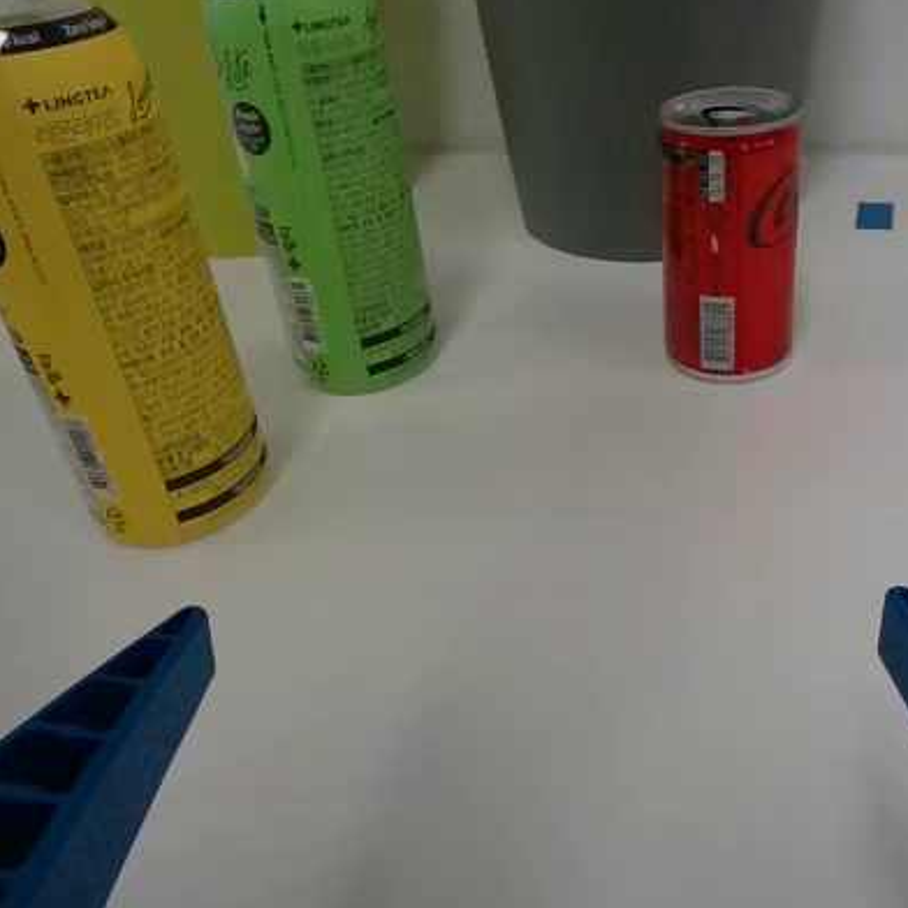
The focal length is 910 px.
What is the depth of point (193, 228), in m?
0.28
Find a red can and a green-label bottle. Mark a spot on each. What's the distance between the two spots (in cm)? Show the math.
Red can: at (730, 177), depth ≈ 31.8 cm
Green-label bottle: at (306, 89), depth ≈ 31.6 cm
Gap in the image plane ≈ 15.1 cm
Depth gap = 31.8 − 31.6 = 0.2 cm
Total distance = √(gap in the image plane² + depth gap²) = √(15.1² + 0.2²) = 15.1 cm
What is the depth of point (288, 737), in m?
0.24
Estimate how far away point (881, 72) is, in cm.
54.8
